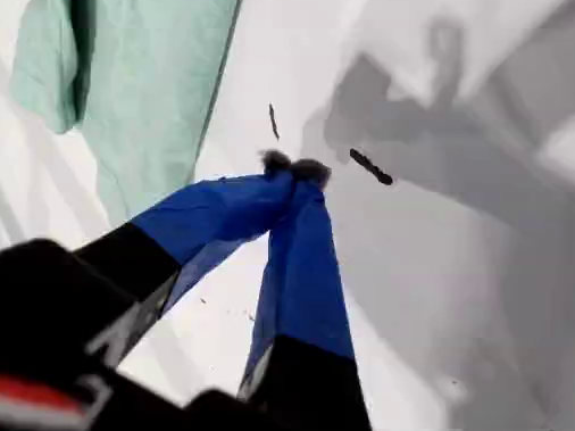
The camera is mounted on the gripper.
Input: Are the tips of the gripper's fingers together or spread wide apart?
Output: Close together
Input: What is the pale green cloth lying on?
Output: It is lying on a white surface.
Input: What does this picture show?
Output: A gripper with blue-covered fingers reaches over a white surface with dark marks or bits on it, near a pale green cloth.
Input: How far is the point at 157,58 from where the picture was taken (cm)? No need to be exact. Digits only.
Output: 23
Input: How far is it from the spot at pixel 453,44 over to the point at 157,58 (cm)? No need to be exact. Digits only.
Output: 13
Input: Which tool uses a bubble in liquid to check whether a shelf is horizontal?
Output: A spirit level
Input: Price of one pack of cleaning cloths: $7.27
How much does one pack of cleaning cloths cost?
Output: $7.27
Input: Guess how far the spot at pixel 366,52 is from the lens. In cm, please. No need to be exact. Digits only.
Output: 16
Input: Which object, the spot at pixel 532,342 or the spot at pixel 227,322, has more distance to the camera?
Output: spot at pixel 227,322
